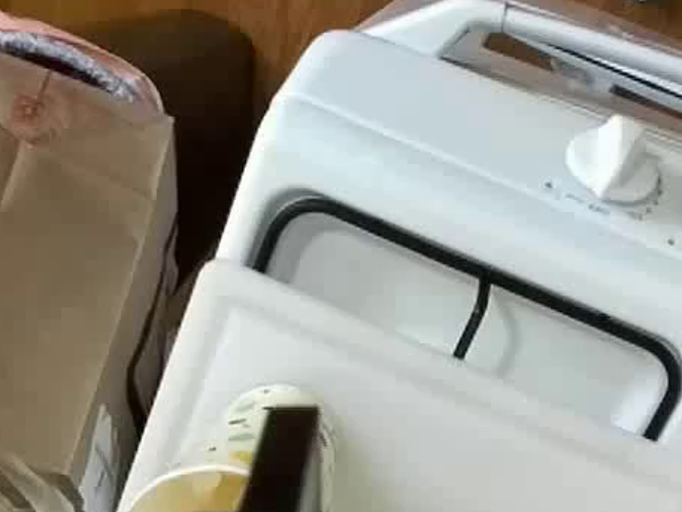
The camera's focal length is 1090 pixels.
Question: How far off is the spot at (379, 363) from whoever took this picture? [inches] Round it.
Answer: roughly 21 in

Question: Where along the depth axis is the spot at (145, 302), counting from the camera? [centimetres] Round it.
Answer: roughly 77 cm

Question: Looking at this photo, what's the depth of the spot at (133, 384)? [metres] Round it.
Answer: roughly 0.79 m

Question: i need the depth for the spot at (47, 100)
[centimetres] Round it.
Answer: roughly 75 cm

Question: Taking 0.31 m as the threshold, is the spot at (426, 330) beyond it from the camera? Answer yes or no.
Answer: yes

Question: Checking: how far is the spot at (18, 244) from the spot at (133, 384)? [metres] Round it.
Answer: roughly 0.13 m

